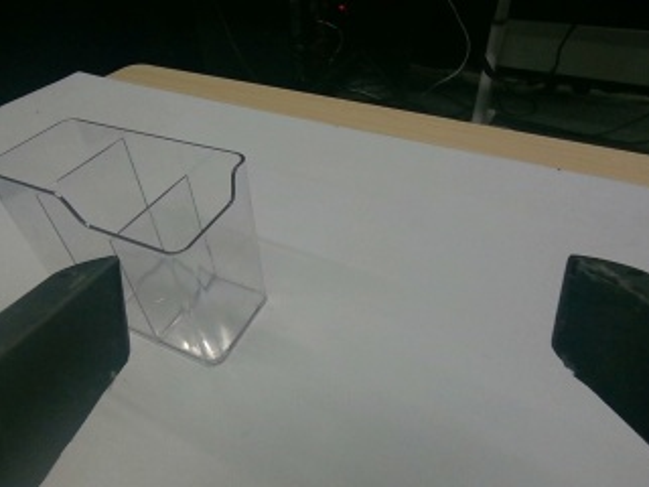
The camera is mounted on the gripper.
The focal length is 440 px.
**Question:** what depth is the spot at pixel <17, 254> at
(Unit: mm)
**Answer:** Looking through the camera, the spot at pixel <17, 254> is about 315 millimetres away.

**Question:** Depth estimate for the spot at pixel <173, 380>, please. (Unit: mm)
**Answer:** The spot at pixel <173, 380> is at a depth of 236 millimetres.

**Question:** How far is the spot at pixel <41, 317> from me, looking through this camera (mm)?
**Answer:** The camera sees the spot at pixel <41, 317> at a depth of 62 millimetres.

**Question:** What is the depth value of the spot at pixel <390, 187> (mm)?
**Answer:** The z-distance from the camera to the spot at pixel <390, 187> is 361 millimetres.

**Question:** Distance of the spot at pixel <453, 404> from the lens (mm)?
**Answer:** The range from the camera to the spot at pixel <453, 404> is 224 millimetres.

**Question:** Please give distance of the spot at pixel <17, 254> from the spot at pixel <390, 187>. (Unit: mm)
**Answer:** The 3D distance between the spot at pixel <17, 254> and the spot at pixel <390, 187> comes to 291 millimetres.

